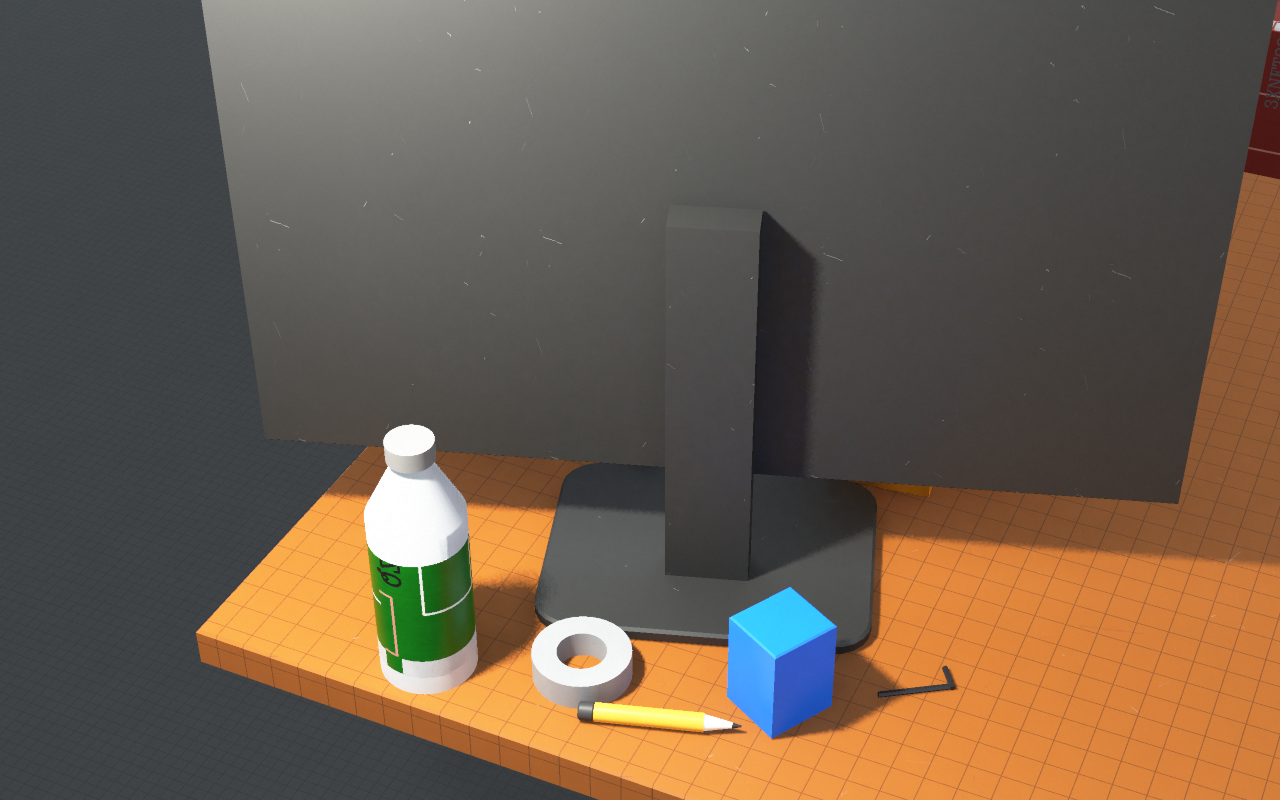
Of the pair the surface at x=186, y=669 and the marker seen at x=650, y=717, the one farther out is the surface at x=186, y=669.
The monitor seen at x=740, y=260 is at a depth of 1.19 metres.
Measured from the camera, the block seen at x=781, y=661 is 1.20 metres away.
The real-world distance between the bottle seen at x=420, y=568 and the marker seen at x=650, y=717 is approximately 0.17 metres.
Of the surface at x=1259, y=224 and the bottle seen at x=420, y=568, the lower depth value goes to the bottle seen at x=420, y=568.
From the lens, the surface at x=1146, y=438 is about 1.26 metres away.
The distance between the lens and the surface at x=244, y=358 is 2.78 metres.
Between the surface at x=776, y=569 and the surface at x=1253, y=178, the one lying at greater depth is the surface at x=1253, y=178.
